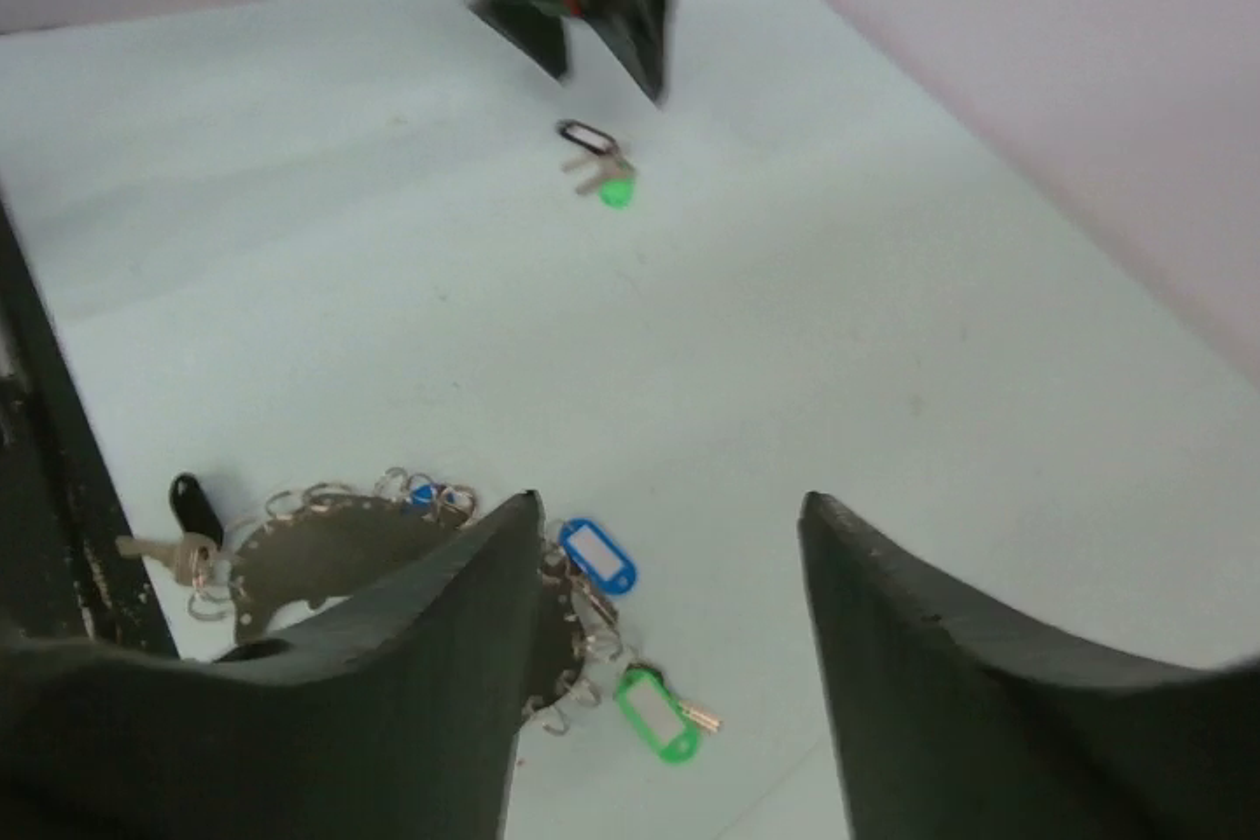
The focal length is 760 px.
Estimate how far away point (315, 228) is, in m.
0.480
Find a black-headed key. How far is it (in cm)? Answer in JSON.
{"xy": [191, 508], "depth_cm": 36.4}
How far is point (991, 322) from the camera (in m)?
0.555
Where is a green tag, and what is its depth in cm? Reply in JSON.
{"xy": [653, 716], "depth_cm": 36.0}
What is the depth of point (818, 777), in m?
0.359
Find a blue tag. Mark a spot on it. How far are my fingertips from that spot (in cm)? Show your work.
Where the fingertips would meet: pixel (672, 509), depth ≈ 14.9 cm
Blue tag: pixel (597, 557), depth ≈ 39.8 cm
Ahead = object depth - fingertip depth = 39.8 - 14.9 = 24.9 cm
Right of the fingertips ≈ -4.0 cm
Down from the fingertips ≈ 5.4 cm
Straight-line distance = sqrt(ahead^2 + right^2 + down^2) = sqrt(24.9^2 + (-4.0)^2 + 5.4^2) = 25.8 cm
